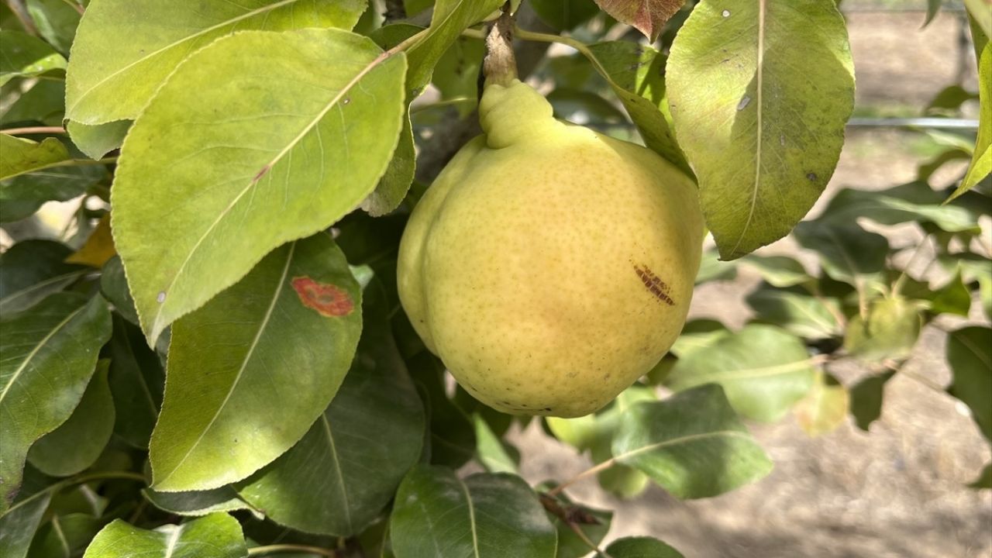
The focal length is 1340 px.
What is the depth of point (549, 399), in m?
0.314
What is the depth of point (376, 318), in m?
0.393
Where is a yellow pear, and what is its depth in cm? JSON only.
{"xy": [549, 261], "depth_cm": 30.1}
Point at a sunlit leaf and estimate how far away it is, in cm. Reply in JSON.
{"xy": [255, 366], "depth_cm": 33.6}
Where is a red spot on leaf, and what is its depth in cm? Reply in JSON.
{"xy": [323, 297], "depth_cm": 34.4}
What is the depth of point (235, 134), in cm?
28.3
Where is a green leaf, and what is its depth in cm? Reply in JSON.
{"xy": [250, 160], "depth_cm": 28.1}
